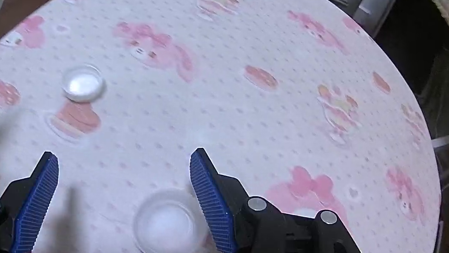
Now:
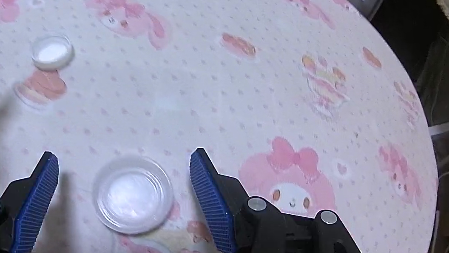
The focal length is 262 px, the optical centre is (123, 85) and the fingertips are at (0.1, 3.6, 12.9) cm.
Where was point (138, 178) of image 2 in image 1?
[174, 210]
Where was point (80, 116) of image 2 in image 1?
[116, 150]
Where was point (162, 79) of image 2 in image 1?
[192, 112]
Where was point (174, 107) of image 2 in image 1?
[204, 140]
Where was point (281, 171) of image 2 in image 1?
[300, 198]
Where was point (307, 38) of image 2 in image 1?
[323, 67]
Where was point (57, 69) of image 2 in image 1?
[89, 101]
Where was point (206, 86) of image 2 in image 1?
[233, 119]
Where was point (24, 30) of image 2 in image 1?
[51, 58]
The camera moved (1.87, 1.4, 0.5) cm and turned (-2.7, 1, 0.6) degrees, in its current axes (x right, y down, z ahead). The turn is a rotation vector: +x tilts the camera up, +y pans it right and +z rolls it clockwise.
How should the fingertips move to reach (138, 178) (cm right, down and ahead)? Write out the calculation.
In image 1: (174, 210)
Lens distortion: too large to triangulate
Depth by eye ≈ 13.3 cm
Right of the camera ≈ 0.8 cm
Down from the camera ≈ 4.9 cm
From the fingertips = (right, down, depth) − fingertips = (0.8, 4.9, 13.3) − (0.1, 3.6, 12.9) = (0.7, 1.3, 0.4) cm
Between the fingers? maybe
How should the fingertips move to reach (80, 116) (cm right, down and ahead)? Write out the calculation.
In image 1: (116, 150)
Lens distortion: small
Corrected for the turn = (116, 150) rotated by (2.7, -1, -0.6) degrees = (112, 137)
Disparity in x = 112 − 80 = 32 px
Pixels from centre = 112 − 123 = -11 px
Depth = (focal length × move right − pixels from centre × move ahead) / disparity = (262 × 1.87 − (-11) × 0.5) / 32 = (489.94 − (-5.5)) / 32 = 495.44 / 32 = 15.5 cm
Right of the camera = (x − centre x) × depth / focal length = (80 − 123) × 15.5 / 262 = -2.5 cm
Down from the camera = (y − centre y) × depth / focal length = (116 − 85) × 15.5 / 262 = 1.8 cm
From the fingertips = (right, down, depth) − fingertips = (-2.5, 1.8, 15.5) − (0.1, 3.6, 12.9) = (-2.6, -1.8, 2.6) cm
Between the fingers? no
